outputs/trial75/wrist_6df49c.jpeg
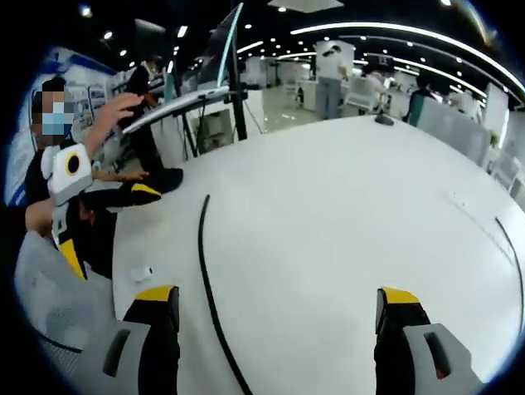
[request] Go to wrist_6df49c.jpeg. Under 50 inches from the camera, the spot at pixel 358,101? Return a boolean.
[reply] False
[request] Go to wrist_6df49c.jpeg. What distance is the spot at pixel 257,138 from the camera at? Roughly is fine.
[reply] Roughly 18 inches.
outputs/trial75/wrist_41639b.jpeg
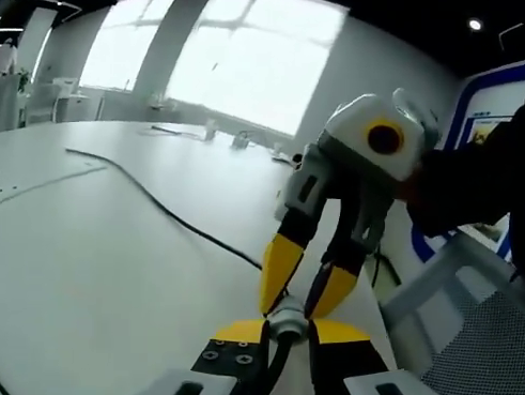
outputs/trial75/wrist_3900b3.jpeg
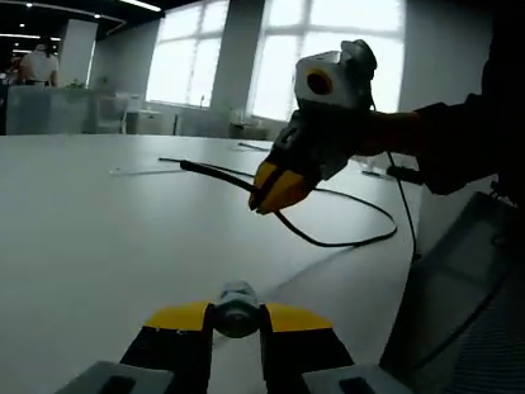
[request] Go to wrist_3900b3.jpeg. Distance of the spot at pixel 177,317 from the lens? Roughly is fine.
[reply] Roughly 4 inches.
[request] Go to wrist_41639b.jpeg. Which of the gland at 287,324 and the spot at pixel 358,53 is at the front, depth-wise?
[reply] The gland at 287,324.
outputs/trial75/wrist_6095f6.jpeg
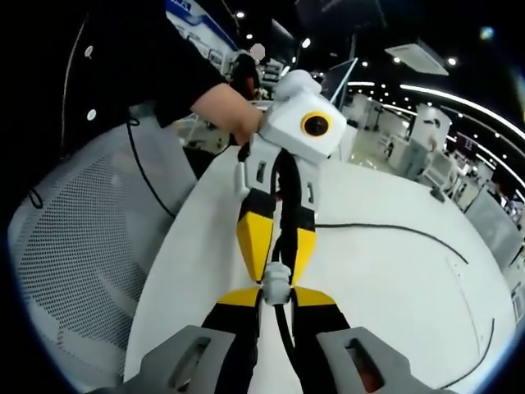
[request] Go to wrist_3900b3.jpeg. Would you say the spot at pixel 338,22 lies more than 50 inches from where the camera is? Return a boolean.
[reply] True
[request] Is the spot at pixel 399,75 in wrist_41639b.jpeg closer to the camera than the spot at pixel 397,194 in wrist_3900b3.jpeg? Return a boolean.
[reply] False
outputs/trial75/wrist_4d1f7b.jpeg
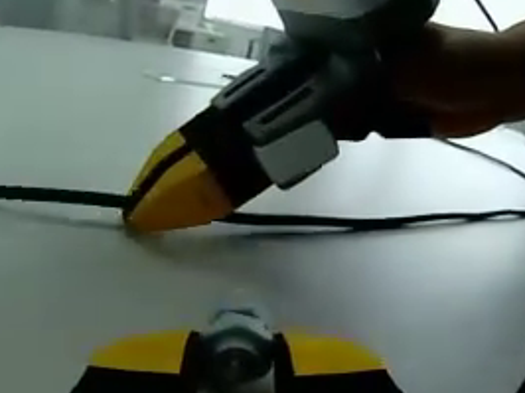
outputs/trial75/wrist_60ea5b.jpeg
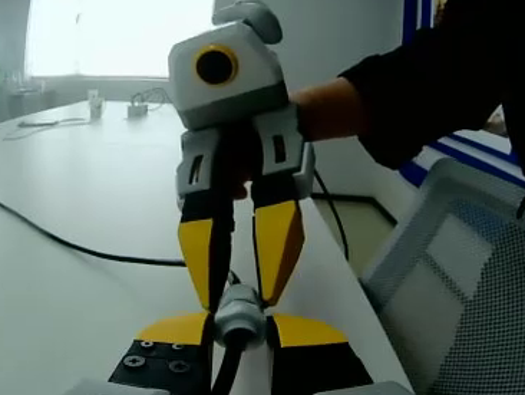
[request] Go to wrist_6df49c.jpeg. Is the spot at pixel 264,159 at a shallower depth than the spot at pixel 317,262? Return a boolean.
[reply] False
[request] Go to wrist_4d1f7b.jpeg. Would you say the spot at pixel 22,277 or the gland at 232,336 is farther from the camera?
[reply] The spot at pixel 22,277.
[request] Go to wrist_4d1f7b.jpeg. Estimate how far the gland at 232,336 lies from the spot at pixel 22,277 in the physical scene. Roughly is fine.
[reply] Roughly 3 inches.
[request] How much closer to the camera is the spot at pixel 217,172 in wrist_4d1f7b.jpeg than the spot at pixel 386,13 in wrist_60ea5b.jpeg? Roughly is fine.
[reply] 73 inches.
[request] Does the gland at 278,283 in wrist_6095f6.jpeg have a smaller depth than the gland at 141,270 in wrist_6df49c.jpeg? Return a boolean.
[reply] True
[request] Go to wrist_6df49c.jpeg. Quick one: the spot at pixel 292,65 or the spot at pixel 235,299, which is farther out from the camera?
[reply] The spot at pixel 292,65.
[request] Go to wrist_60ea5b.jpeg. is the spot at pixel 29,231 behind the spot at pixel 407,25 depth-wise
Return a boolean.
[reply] False
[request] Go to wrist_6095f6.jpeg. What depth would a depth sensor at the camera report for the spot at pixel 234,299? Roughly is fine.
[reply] Roughly 3 inches.
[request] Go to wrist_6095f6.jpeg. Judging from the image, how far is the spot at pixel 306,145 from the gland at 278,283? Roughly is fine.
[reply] Roughly 5 inches.
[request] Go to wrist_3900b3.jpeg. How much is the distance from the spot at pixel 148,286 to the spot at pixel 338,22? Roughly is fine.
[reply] Roughly 119 inches.
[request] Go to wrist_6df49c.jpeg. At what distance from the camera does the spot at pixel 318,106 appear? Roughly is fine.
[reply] Roughly 123 inches.
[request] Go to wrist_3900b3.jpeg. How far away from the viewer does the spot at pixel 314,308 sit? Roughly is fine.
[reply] Roughly 10 inches.
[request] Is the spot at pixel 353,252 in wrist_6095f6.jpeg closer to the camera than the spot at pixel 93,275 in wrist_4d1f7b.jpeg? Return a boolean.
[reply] False
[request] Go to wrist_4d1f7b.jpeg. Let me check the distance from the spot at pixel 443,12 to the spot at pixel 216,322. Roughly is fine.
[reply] Roughly 117 inches.
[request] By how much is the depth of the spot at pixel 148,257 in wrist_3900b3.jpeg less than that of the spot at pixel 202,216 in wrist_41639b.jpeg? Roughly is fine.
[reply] 3 inches.
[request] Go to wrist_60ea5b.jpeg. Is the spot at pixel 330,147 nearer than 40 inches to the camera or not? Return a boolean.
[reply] False
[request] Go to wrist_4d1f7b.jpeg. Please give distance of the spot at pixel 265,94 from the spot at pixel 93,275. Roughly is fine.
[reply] Roughly 5 inches.
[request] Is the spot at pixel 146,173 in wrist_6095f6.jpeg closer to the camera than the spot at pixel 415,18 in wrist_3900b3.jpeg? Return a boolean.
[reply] True
